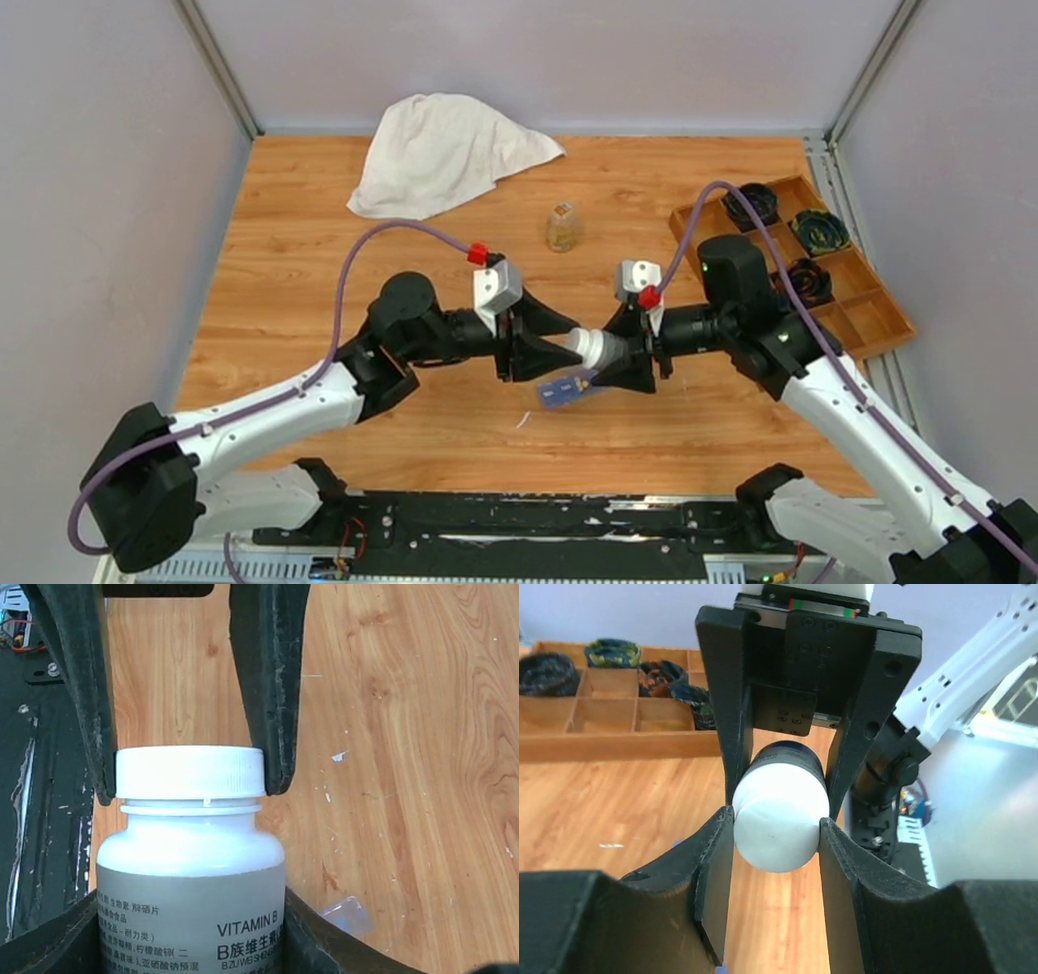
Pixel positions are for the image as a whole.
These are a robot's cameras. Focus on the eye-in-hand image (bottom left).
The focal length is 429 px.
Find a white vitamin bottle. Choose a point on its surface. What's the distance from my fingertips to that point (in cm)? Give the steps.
Where the fingertips would meet: pixel (195, 893), depth ≈ 14.9 cm
White vitamin bottle: pixel (189, 940), depth ≈ 9.2 cm
Ahead = object depth - fingertip depth = 9.2 - 14.9 = -5.7 cm
Right of the fingertips ≈ 0.1 cm
Down from the fingertips ≈ 0.3 cm
Total distance = √(ahead² + right² + down²) = √((-5.7)² + 0.1² + 0.3²) = 5.7 cm
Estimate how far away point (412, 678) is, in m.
0.41
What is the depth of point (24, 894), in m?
0.37
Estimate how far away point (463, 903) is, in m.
0.34
